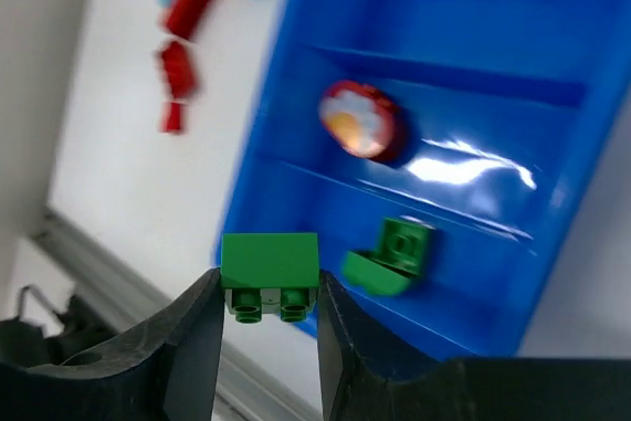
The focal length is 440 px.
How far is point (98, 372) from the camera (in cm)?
6.4
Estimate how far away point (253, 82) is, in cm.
41.3
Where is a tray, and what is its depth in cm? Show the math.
Position in the image: (504, 60)
Endpoints: (264, 85), (589, 177)
Span in the image = √((589 − 264)² + (177 − 85)²) = 338 px
Actual span ≈ 19.4 cm
Depth = focal length × actual span ÷ span in the image = 440 × 19.4 ÷ 338 = 25.3 cm
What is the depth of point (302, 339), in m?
0.369
